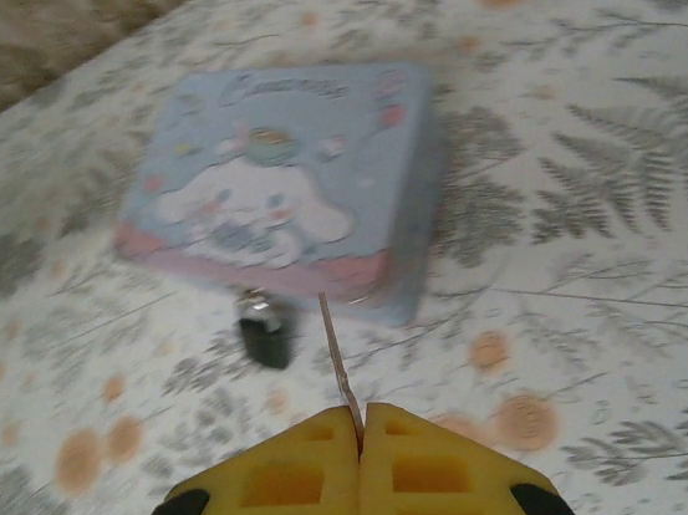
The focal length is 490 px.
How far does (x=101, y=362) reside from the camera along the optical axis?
36.2cm

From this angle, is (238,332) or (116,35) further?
(116,35)

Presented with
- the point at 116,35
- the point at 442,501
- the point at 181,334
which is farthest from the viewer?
the point at 116,35

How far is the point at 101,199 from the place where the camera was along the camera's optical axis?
42.2 cm

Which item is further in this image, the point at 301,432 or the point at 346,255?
the point at 346,255

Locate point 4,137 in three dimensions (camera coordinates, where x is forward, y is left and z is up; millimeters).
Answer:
(518, 364, 129)

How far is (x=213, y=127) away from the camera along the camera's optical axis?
286mm

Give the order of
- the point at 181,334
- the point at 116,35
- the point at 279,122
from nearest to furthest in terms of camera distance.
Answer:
the point at 279,122 < the point at 181,334 < the point at 116,35

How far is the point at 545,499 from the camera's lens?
61 millimetres

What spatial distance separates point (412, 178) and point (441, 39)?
0.16 m

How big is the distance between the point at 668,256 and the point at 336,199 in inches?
6.64

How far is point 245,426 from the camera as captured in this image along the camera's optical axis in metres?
0.30

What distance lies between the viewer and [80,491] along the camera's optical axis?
0.33 meters

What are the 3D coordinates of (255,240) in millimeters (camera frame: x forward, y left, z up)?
(248, 45, 9)

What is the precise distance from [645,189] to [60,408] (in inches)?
16.34

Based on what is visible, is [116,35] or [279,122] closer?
[279,122]

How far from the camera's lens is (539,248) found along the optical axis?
26.5cm

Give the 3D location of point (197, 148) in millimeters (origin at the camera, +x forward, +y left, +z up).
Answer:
(286, 86, 64)

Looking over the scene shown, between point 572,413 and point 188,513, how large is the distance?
22.1 centimetres

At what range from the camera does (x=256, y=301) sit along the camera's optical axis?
29.8cm

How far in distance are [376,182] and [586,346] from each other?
133 millimetres

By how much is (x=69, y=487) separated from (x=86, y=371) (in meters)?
0.08

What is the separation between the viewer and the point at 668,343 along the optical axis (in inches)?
8.94
